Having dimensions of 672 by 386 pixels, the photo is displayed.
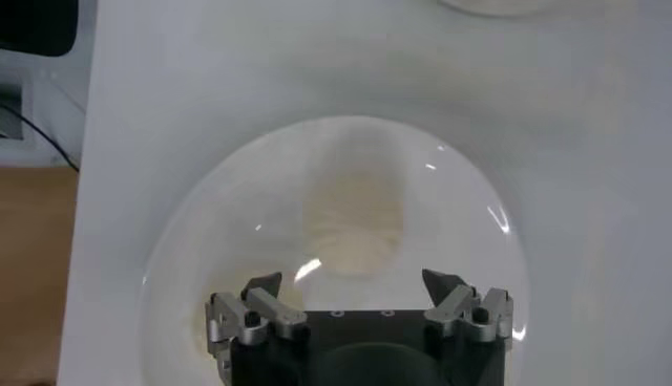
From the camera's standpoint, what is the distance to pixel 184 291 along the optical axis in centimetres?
24.9

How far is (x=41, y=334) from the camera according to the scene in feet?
2.991

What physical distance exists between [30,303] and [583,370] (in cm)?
120.3

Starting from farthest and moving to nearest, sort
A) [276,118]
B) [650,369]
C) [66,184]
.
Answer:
[66,184], [650,369], [276,118]

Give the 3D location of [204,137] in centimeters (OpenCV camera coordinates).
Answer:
(-10.3, -4.7, 26.4)

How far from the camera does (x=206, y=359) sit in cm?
26.0

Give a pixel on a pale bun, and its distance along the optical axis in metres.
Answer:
[356, 223], 0.284 metres

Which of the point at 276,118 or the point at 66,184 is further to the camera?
the point at 66,184

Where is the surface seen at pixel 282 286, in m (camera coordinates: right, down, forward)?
(-0.044, 0.069, 0.274)

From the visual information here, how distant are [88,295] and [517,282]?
0.345 metres

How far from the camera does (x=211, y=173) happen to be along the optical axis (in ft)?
0.792

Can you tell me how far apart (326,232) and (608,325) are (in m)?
0.317

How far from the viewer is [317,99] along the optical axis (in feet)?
0.925

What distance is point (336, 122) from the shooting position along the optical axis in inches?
10.17

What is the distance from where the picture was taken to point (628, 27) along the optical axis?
34.6 cm

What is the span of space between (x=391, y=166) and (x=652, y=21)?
12.92 inches

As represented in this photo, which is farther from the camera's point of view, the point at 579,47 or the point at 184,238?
the point at 579,47

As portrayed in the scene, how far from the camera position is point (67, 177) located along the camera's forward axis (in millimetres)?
916
